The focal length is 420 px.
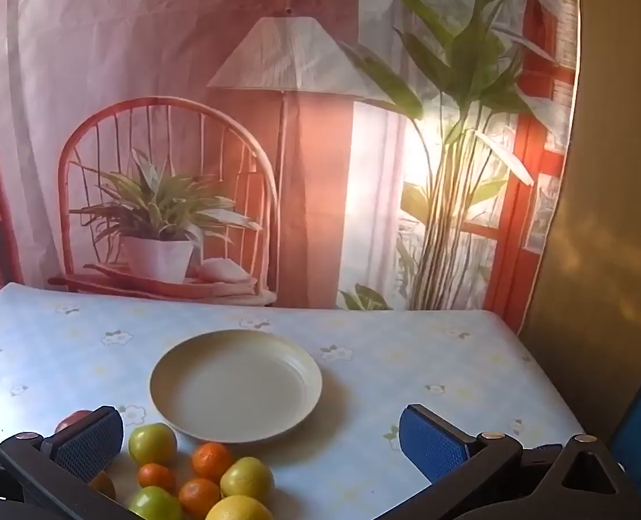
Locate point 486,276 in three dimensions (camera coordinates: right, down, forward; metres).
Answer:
(0.313, 0.024, 0.768)

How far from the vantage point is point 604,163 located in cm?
62.0

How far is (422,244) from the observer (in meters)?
0.752

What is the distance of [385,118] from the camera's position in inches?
25.94

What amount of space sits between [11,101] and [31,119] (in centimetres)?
6.2

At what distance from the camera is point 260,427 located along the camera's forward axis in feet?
1.395

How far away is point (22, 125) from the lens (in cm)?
62.5

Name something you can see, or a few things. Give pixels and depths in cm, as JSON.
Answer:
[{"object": "table", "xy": [52, 343], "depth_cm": 51.7}, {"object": "brown-gold panel", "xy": [623, 222], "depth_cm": 62.2}, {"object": "printed fabric backdrop", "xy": [195, 138], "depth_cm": 65.5}, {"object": "cream plate", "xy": [236, 387], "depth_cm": 48.0}, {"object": "yellow citrus", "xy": [239, 513], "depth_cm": 27.4}]

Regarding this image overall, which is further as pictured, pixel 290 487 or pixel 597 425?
pixel 597 425

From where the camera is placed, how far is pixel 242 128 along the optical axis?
0.654 meters

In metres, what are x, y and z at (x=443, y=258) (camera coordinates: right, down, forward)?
(0.223, -0.006, 0.758)

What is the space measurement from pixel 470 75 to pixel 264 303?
21.48 inches

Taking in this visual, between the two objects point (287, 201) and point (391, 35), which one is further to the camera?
point (287, 201)

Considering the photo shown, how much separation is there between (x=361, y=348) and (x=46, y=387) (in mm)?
423

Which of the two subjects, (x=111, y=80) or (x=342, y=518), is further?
(x=111, y=80)

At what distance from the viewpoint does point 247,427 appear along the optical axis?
0.421 m

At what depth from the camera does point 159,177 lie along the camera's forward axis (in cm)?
68.1

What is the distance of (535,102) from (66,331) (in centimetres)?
84.0
